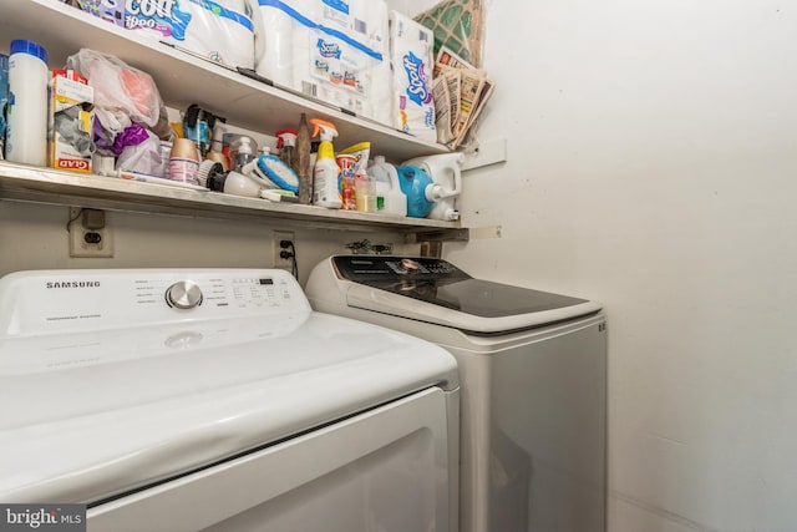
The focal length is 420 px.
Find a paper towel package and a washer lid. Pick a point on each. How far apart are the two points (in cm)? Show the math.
Paper towel package: pixel (411, 77), depth ≈ 137.0 cm
Washer lid: pixel (450, 295), depth ≈ 103.0 cm
Offset across the image ≈ 69.7 cm
Depth offset = 137.0 - 103.0 = 34.0 cm
Total distance = sqrt(offset across the image^2 + depth offset^2) = sqrt(69.7^2 + 34.0^2) = 77.6 cm
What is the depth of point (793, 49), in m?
0.926
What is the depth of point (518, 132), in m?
1.356
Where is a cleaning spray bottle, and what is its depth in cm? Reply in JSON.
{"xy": [325, 168], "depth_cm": 111.0}
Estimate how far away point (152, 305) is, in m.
0.885
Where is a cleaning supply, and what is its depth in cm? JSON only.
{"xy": [28, 104], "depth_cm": 73.4}
